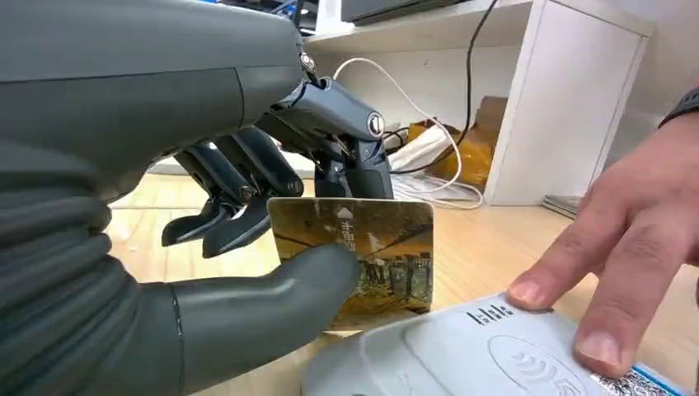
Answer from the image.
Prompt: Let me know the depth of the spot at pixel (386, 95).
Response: The camera is 83.9 cm from the spot at pixel (386, 95).

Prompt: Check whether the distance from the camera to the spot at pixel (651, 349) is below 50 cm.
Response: Yes

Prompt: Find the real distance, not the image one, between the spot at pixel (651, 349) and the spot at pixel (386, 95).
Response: That's roughly 72.6 cm.

